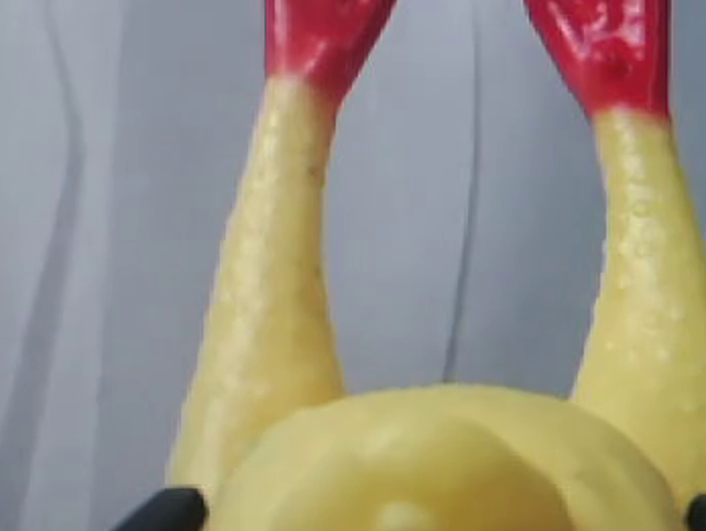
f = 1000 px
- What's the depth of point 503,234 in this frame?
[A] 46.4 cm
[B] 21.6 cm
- [A] 46.4 cm
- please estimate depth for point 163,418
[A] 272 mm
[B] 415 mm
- [B] 415 mm
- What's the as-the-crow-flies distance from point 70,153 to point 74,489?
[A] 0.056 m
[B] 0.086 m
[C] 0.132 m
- [C] 0.132 m
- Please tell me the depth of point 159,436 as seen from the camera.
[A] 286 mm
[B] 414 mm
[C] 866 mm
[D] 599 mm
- [B] 414 mm
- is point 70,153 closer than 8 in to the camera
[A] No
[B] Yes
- [A] No
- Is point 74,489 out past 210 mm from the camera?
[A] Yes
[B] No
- [A] Yes
